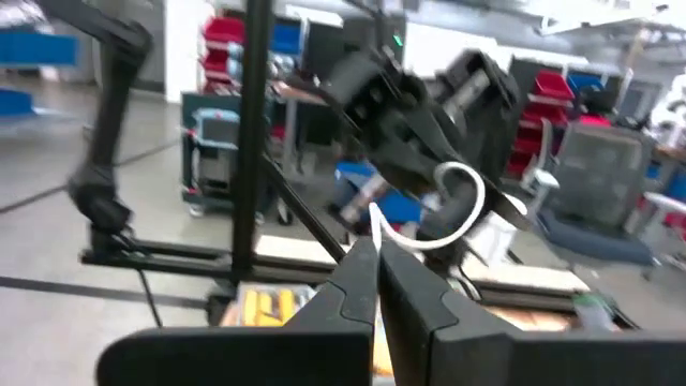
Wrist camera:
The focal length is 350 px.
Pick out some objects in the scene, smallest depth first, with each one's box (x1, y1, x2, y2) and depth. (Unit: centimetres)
yellow object: [242, 291, 258, 326], 52.9 cm
yellow object: [279, 290, 296, 324], 55.4 cm
gray office chair: [537, 123, 654, 267], 208.5 cm
red storage bin: [271, 125, 285, 140], 249.8 cm
blue storage bin: [0, 32, 77, 66], 283.6 cm
blue storage bin: [0, 89, 35, 118], 318.2 cm
red storage bin: [203, 17, 245, 44], 372.0 cm
red storage bin: [534, 71, 575, 101], 385.4 cm
red storage bin: [200, 51, 229, 81], 385.7 cm
blue storage bin: [567, 75, 605, 94], 386.9 cm
red storage bin: [522, 103, 567, 125], 398.0 cm
red storage bin: [514, 138, 541, 154], 408.0 cm
red storage bin: [506, 151, 534, 177], 411.8 cm

